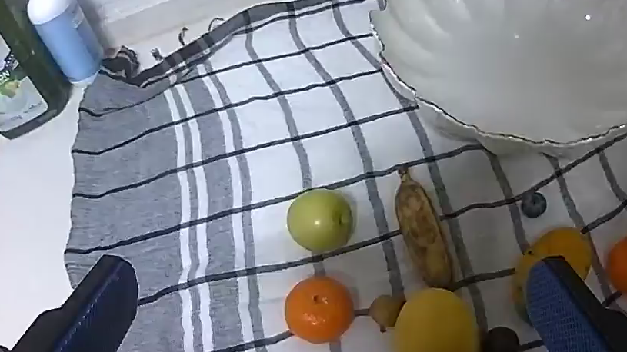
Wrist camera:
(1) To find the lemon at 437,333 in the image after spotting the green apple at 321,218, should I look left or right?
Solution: Right
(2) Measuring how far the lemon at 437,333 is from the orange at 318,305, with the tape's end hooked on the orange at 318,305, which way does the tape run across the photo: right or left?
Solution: Right
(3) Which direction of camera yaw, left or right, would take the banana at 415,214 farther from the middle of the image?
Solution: Left
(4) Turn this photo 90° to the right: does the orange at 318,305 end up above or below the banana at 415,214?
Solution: Above
